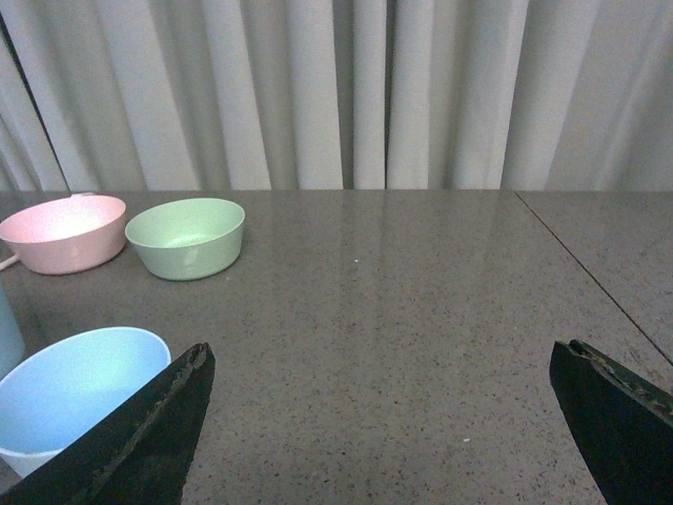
1. So how far is the surface at (648, 201) from the surface at (85, 265)?
708mm.
2. Give the depth of the surface at (84, 66) relative to the camera.
572mm.
3. Judge whether the surface at (648, 201) lies more than 1000mm away from the camera. Answer yes or no.
No.
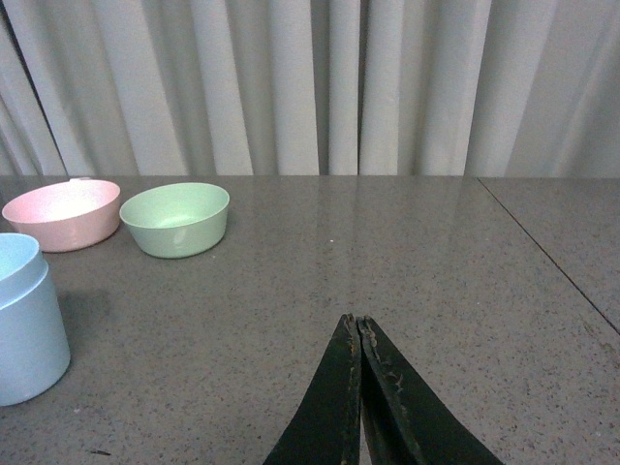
4. So how far is the surface at (11, 156) from the surface at (164, 124)?
280mm.
5. Give the depth of the surface at (160, 208) relative to the camera.
474mm.
6. Judge whether the surface at (254, 445) lies more than 600mm away from the camera. Answer yes or no.
No.
